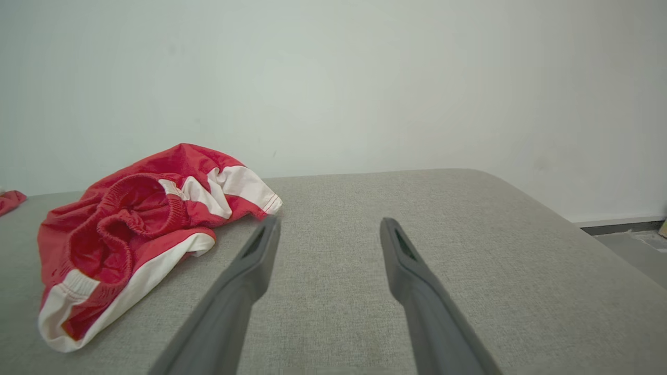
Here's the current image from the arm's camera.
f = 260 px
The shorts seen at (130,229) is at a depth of 23.7 cm.
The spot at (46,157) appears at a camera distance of 61.2 cm.
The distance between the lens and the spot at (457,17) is 52.1 cm.
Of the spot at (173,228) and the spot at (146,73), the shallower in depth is the spot at (173,228).
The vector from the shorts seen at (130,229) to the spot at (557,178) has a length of 95.7 cm.
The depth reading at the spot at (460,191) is 39.7 cm.
